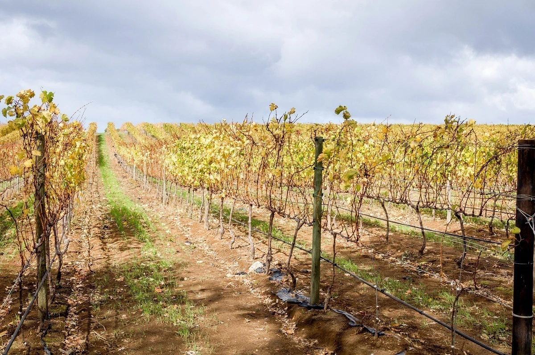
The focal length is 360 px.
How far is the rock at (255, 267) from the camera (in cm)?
733.2
